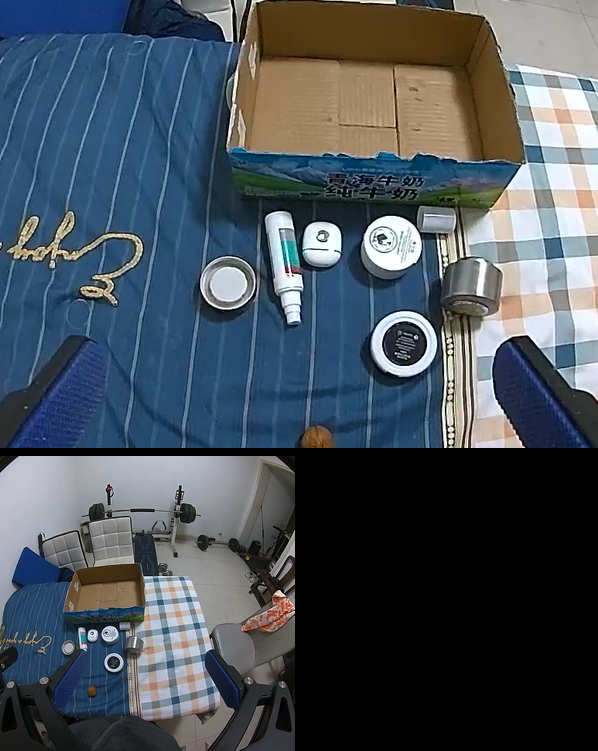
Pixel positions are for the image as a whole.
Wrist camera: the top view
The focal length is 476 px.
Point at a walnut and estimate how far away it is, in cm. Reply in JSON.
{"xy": [316, 444], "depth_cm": 43.1}
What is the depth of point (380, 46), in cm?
65.2
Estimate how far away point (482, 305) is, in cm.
47.4
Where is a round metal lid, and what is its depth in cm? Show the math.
Position in the image: (227, 283)
Opposite edges: (199, 283), (256, 283)
Apparent size = 256 - 199 = 57 px
Physical size: about 6.4 cm
Depth = focal length * physical size / apparent size = 476 * 6.4 / 57 = 53.4 cm
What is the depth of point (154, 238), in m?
0.556
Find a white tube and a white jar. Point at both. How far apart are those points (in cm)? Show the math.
White tube: pixel (284, 264), depth: about 51.7 cm
White jar: pixel (390, 245), depth: about 51.8 cm
Difference in the image plane: about 11.9 cm
Depth difference = 51.8 - 51.7 = 0.1 cm
Distance = sqrt(difference in the image plane^2 + depth difference^2) = sqrt(11.9^2 + 0.1^2) = 11.9 cm
